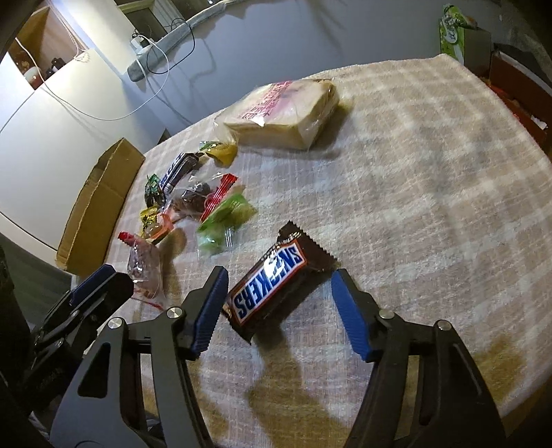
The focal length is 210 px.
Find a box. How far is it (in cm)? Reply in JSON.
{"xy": [96, 209], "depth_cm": 24.3}
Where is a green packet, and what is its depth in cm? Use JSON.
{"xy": [215, 232], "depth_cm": 16.9}
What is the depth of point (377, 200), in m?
0.135
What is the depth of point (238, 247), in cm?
16.3
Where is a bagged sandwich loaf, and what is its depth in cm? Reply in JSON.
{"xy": [286, 114], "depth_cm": 16.8}
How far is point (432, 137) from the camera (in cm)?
13.7
